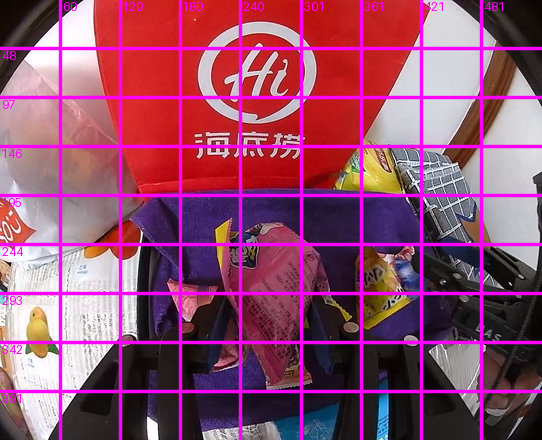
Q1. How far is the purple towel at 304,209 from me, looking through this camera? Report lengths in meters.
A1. 0.233 meters.

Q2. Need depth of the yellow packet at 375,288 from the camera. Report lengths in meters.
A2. 0.164 meters.

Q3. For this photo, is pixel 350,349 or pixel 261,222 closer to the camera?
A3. Pixel 350,349.

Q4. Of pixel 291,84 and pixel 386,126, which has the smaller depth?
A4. Pixel 291,84.

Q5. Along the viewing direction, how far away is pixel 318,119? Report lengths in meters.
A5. 0.151 meters.

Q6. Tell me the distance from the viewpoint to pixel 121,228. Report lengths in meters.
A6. 0.200 meters.

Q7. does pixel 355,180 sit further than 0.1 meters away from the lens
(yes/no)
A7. Yes.

